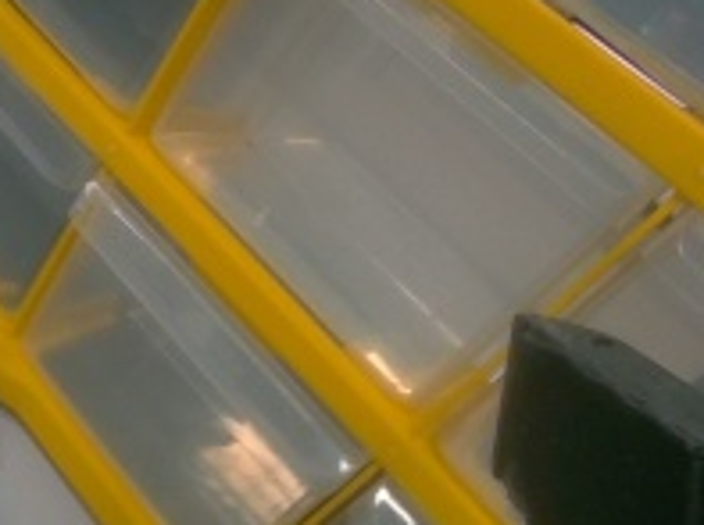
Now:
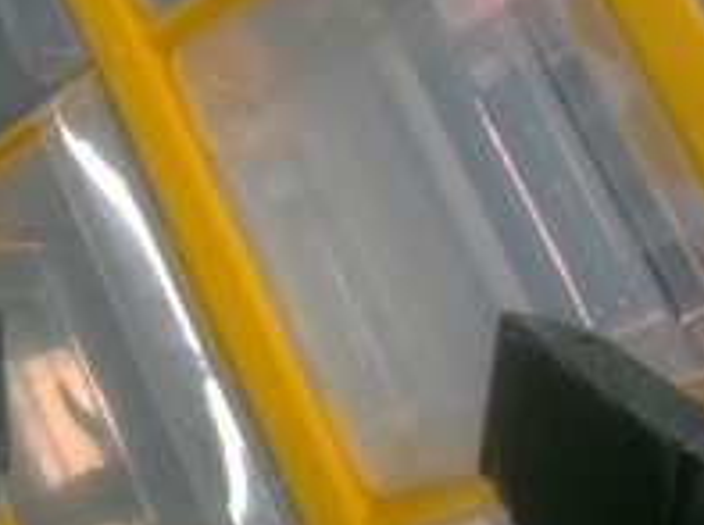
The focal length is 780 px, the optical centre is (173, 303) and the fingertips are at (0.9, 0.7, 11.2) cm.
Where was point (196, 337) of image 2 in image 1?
[242, 339]
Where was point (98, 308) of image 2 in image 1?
[173, 348]
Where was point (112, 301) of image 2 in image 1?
[173, 337]
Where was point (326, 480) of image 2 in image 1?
[367, 407]
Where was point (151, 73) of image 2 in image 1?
[140, 154]
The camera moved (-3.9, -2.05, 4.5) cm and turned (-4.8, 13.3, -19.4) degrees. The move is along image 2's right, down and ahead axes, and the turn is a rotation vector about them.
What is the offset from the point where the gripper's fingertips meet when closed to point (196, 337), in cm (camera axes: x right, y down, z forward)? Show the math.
Match in image 1: (242, 339)
Lens distortion: small
Without the rotation = (242, 339) rotated by (4.8, -13.3, 19.4) degrees = (58, 265)
Disparity in x = 58 - 196 = -138 px
Pixels from centre = 58 - 173 = -115 px
Depth = (focal length * move right - pixels from centre * move ahead) / disparity = (780 * (-3.9) - (-115) * 4.5) / (-138) = (-3042 - (-517.5)) / (-138) = -2524.5 / (-138) = 18.3 cm
Right of the camera = (x - centre x) * depth / focal length = (196 - 173) * 18.3 / 780 = 0.5 cm
Down from the camera = (y - centre y) * depth / focal length = (337 - 303) * 18.3 / 780 = 0.8 cm
From the fingertips = (right, down, depth) - fingertips = (0.5, 0.8, 18.3) - (0.9, 0.7, 11.2) = (-0.4, 0.1, 7.1) cm
Between the fingers? no
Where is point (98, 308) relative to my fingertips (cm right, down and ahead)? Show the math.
Match in image 1: (173, 348)
Lens distortion: small
Without the rotation = (173, 348) rotated by (4.8, -13.3, 19.4) degrees = (-12, 250)
Disparity in x = -12 - 98 = -110 px
Pixels from centre = -12 - 173 = -185 px
Depth = (focal length * move right - pixels from centre * move ahead) / disparity = (780 * (-3.9) - (-185) * 4.5) / (-110) = (-3042 - (-832.5)) / (-110) = -2209.5 / (-110) = 20.1 cm
Right of the camera = (x - centre x) * depth / focal length = (98 - 173) * 20.1 / 780 = -1.9 cm
Down from the camera = (y - centre y) * depth / focal length = (308 - 303) * 20.1 / 780 = 0.1 cm
From the fingertips = (right, down, depth) - fingertips = (-1.9, 0.1, 20.1) - (0.9, 0.7, 11.2) = (-2.8, -0.6, 8.9) cm
Between the fingers? no
